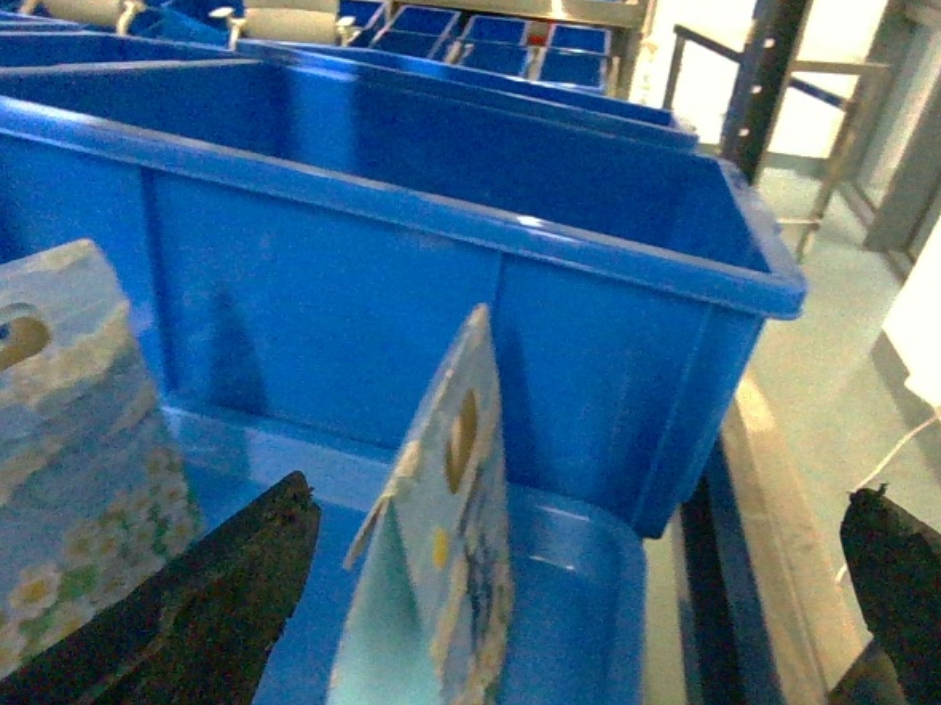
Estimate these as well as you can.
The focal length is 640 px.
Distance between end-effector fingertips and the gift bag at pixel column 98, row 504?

241 mm

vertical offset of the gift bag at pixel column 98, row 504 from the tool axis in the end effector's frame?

down by 113 mm

